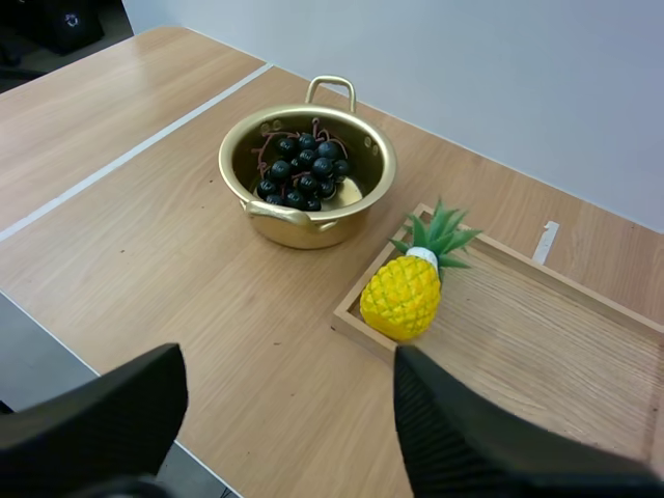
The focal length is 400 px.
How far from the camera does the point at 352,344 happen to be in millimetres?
342

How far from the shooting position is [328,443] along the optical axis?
0.294 m

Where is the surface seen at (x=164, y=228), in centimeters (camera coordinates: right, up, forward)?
(-17.2, 2.5, 40.5)

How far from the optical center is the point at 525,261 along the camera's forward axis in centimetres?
37.9

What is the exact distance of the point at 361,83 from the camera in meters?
0.539

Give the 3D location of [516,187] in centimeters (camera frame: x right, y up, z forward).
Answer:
(21.5, 7.8, 47.5)

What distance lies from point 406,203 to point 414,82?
16.4 cm

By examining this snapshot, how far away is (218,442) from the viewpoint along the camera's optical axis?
0.290m

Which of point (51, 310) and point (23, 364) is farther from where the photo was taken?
point (23, 364)

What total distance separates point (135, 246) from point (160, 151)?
141mm

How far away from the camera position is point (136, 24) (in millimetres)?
719

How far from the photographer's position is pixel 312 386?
0.319 metres

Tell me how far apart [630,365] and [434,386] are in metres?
0.345

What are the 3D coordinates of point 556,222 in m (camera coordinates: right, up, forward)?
(0.247, 0.034, 0.445)

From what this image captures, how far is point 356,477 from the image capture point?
28.2cm

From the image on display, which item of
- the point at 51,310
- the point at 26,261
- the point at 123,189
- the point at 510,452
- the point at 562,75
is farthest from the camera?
the point at 123,189

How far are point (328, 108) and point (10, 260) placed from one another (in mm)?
341

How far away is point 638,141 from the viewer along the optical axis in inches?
15.66

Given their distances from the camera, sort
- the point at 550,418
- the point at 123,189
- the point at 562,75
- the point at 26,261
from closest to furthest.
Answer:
1. the point at 550,418
2. the point at 26,261
3. the point at 562,75
4. the point at 123,189

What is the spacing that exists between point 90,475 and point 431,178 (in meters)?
0.449

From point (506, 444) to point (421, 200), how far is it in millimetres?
405

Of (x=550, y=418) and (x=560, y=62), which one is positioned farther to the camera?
(x=560, y=62)
